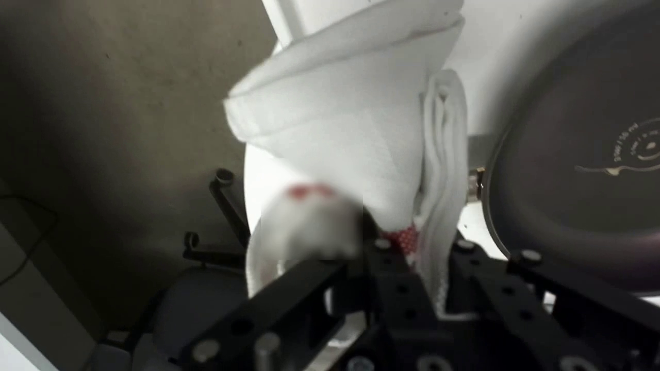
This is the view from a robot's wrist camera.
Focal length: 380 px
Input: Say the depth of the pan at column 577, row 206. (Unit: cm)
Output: about 40.4 centimeters
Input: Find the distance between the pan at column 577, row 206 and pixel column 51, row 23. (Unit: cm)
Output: about 159.2 centimeters
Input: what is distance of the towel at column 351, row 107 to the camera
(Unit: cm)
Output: about 13.5 centimeters
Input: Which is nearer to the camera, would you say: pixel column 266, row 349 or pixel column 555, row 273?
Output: pixel column 266, row 349
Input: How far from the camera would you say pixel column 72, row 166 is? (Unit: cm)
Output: about 164.8 centimeters
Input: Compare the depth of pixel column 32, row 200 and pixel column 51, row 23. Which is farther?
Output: pixel column 32, row 200
